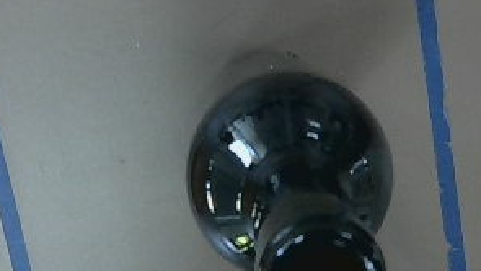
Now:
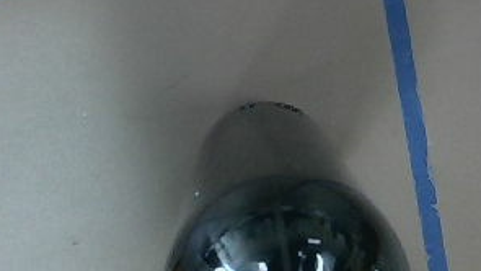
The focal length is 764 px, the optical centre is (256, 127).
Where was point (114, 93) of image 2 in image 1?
[165, 28]
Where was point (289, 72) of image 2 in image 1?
[321, 17]
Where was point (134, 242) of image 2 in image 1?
[174, 165]
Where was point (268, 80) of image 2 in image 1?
[302, 23]
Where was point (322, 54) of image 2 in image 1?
[351, 2]
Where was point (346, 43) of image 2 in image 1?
out of view
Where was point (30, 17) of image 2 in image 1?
out of view
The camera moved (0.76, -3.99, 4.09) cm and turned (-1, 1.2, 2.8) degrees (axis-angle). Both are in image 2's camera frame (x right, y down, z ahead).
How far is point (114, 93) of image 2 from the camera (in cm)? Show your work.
Match in image 1: (165, 28)
Lens distortion: small
Without the rotation = (165, 28) rotated by (1, -1.2, -2.8) degrees = (143, 19)
Shift in y = 19 - 93 = -74 px
Pixels from centre = 19 - 127 = -108 px
Depth = (focal length * move down - pixels from centre * move ahead) / shift = (764 * (-3.99) - (-108) * 4.09) / (-74) = (-3048.36 - (-441.72)) / (-74) = -2606.64 / (-74) = 35.2 cm
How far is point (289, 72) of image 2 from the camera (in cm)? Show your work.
Match in image 1: (321, 17)
Lens distortion: small
Without the rotation = (321, 17) rotated by (1, -1.2, -2.8) degrees = (299, 1)
Shift in y = 1 - 72 = -71 px
Pixels from centre = 1 - 127 = -126 px
Depth = (focal length * move down - pixels from centre * move ahead) / shift = (764 * (-3.99) - (-126) * 4.09) / (-71) = (-3048.36 - (-515.34)) / (-71) = -2533.02 / (-71) = 35.7 cm
